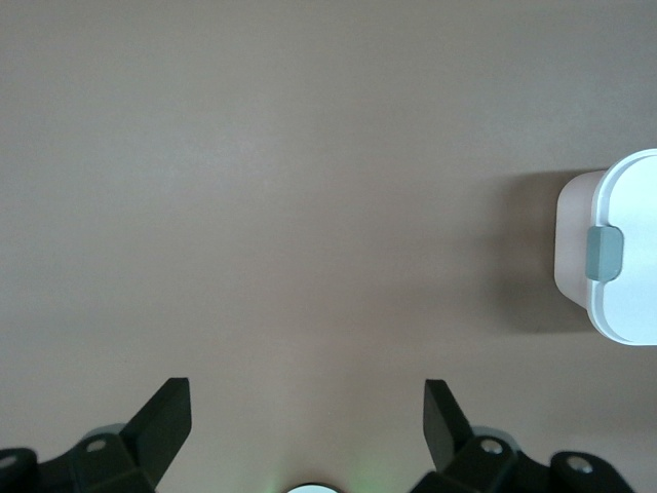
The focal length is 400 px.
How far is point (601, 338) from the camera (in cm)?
64.1
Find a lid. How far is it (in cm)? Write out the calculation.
Position in the image: (621, 256)
Edges: (621, 160), (621, 342)
Size in pixels = 342 − 160 = 182 px
Physical size ≈ 21.9 cm
Depth = focal length × physical size / size in pixels = 400 × 21.9 / 182 = 48.1 cm
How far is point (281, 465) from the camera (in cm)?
69.0
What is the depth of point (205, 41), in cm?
58.3
